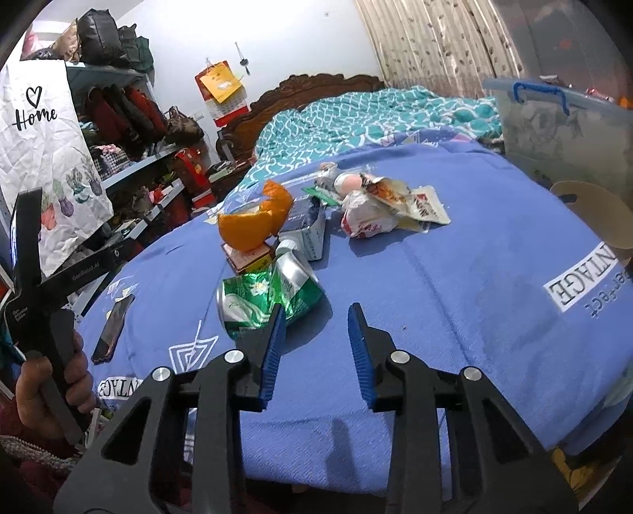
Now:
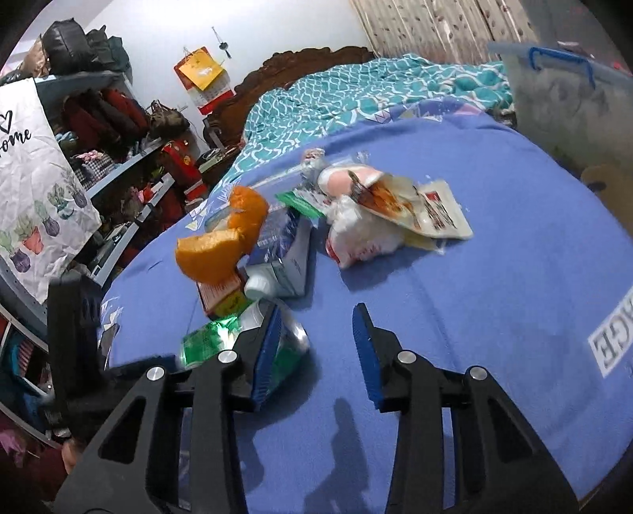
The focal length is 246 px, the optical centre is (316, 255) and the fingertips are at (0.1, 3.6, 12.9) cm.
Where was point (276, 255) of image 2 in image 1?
[305, 224]
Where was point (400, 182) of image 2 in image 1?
[398, 184]
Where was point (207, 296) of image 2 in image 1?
[238, 261]
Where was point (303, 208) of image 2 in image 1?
[323, 198]
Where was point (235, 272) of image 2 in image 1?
[264, 244]
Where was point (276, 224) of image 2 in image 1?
[302, 208]
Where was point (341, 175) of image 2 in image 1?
[353, 178]
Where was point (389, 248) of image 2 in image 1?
[386, 228]
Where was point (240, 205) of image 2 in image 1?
[272, 194]
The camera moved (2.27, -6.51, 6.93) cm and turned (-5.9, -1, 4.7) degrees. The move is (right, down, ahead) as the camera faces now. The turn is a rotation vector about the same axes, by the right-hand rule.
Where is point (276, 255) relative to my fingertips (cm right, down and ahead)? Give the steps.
In image 1: (305, 224)
Lens distortion: small
Without the rotation = (305, 224) rotated by (5.9, 1, -4.7) degrees = (306, 199)
Parallax in y = 199 - 255 = -56 px
Pixels from centre = 199 - 255 = -56 px
Depth = (focal length × move down - pixels from centre × move ahead) / parallax = (246 × (-6.51) - (-56) × 6.93) / (-56) = (-1601.46 - (-388.08)) / (-56) = -1213.38 / (-56) = 21.7 cm
Right of the camera = (x - centre x) × depth / focal length = (276 - 316) × 21.7 / 246 = -3.5 cm
Down from the camera = (y - centre y) × depth / focal length = (255 - 255) × 21.7 / 246 = 0.0 cm
From the fingertips = (right, down, depth) - fingertips = (-3.5, 0.0, 21.7) - (0.1, 3.6, 12.9) = (-3.6, -3.6, 8.8) cm
If I closed now, would that point be between the fingertips? no
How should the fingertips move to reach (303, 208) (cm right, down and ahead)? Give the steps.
In image 1: (323, 198)
Lens distortion: small
Without the rotation = (323, 198) rotated by (5.9, 1, -4.7) degrees = (322, 170)
Parallax in y = 170 - 208 = -38 px
Pixels from centre = 170 - 255 = -85 px
Depth = (focal length × move down - pixels from centre × move ahead) / parallax = (246 × (-6.51) - (-85) × 6.93) / (-38) = (-1601.46 - (-589.05)) / (-38) = -1012.41 / (-38) = 26.6 cm
Right of the camera = (x - centre x) × depth / focal length = (303 - 316) × 26.6 / 246 = -1.4 cm
Down from the camera = (y - centre y) × depth / focal length = (208 - 255) × 26.6 / 246 = -5.1 cm
From the fingertips = (right, down, depth) - fingertips = (-1.4, -5.1, 26.6) - (0.1, 3.6, 12.9) = (-1.5, -8.7, 13.7) cm
If I closed now, would that point be between the fingertips? no
